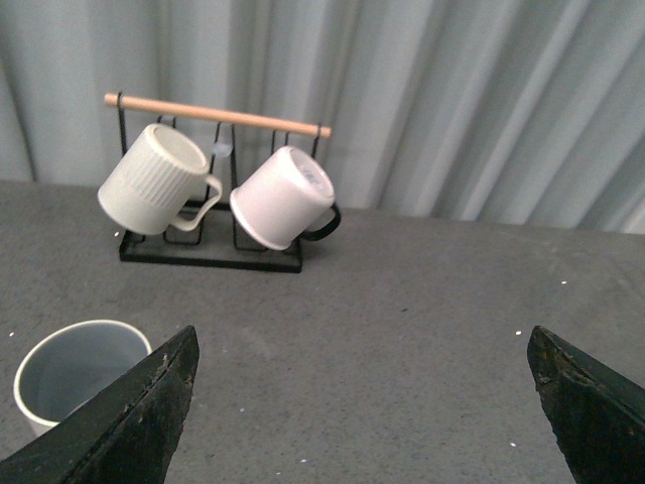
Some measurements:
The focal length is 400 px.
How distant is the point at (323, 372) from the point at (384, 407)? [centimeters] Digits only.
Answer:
7.1
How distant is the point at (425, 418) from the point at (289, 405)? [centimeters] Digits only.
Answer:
13.8
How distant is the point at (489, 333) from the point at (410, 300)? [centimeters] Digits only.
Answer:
10.9
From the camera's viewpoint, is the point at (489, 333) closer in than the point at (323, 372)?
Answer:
No
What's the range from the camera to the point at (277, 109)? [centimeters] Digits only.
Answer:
60.0
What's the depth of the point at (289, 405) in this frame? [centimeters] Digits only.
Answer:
38.1
